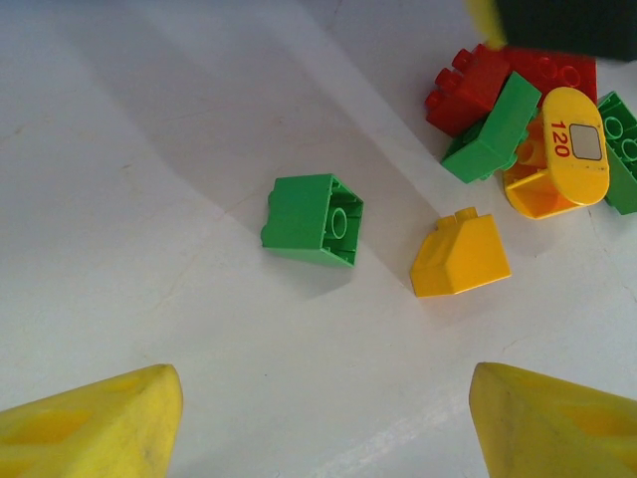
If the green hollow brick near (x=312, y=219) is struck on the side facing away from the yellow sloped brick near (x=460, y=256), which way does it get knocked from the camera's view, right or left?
Right.
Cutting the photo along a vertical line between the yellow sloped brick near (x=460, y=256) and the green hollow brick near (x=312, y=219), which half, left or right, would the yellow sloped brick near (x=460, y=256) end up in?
Right.
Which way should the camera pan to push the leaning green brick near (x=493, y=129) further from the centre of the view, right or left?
Left.
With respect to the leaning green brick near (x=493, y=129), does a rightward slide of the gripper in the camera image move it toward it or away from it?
Toward it.
